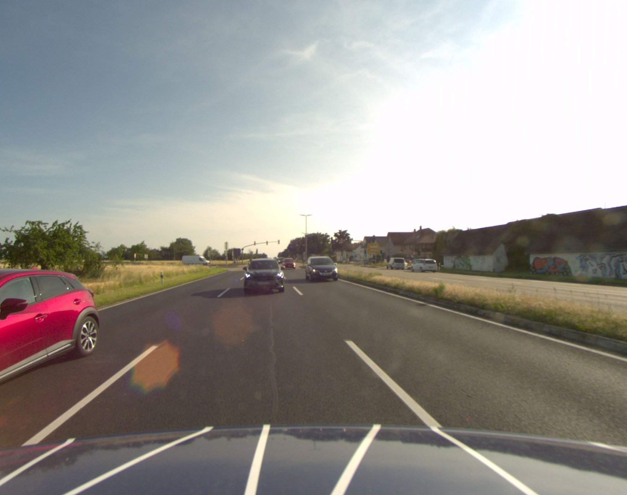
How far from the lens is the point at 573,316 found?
23.7 ft

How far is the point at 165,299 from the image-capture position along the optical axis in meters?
13.6

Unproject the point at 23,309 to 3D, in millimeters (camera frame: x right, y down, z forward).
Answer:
(-4151, 870, 4061)

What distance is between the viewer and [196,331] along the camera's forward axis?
23.9ft

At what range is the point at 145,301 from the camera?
1273 cm

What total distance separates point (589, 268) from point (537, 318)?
32729 mm

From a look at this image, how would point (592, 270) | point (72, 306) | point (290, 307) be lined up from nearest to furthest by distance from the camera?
point (72, 306) → point (290, 307) → point (592, 270)

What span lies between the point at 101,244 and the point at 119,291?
57.9 ft

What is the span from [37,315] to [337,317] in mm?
6904

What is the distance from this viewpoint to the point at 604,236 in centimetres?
3320

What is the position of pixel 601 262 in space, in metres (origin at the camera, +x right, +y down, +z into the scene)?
(24.62, 1.42, 32.55)

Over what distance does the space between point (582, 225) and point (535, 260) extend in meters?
5.10

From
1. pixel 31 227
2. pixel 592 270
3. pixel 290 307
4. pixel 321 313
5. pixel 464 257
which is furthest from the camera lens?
pixel 464 257

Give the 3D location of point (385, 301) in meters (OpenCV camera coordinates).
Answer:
(2.50, 1.98, 12.29)

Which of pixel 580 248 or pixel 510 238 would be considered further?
pixel 510 238

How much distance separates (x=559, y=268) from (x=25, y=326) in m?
43.1

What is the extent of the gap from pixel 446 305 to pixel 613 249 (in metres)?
29.2

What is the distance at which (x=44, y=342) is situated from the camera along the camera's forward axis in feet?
12.7

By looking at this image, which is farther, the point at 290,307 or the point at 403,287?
the point at 403,287

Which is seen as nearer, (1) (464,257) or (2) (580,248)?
(2) (580,248)

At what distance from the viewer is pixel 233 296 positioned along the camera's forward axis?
1451 cm

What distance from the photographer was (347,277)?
23514 millimetres

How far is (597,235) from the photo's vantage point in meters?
33.8
